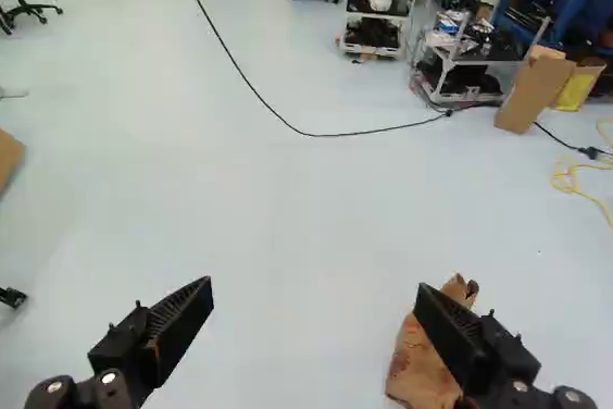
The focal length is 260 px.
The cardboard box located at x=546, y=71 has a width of 27 cm.
